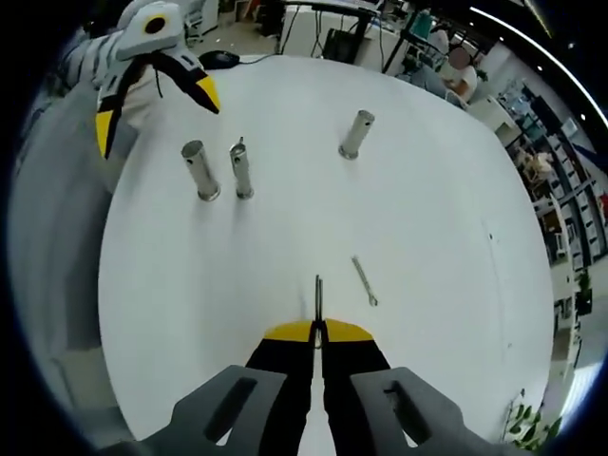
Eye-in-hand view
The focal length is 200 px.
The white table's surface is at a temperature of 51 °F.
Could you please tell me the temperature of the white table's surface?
51 °F
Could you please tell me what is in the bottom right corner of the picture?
A green leafy plant
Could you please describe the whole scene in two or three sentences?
A wide-angle view looks down on a white table in an office-like room, with a yellow-tipped gripper in the foreground holding a thin metal piece. Three metal cylinders stand on the table, a thin metal pin lies nearby, and a second robot gripper reaches in from the upper left. Desks, shelves, a seated person and some plants can be seen around the table.
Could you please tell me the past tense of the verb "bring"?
Brought
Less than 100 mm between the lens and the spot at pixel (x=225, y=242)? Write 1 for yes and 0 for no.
0
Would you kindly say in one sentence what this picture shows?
A gripper with yellow-tipped fingers holds a thin metal pin above a white table with several metal cylinders standing on it.
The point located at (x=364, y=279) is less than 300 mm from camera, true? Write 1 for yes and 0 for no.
1
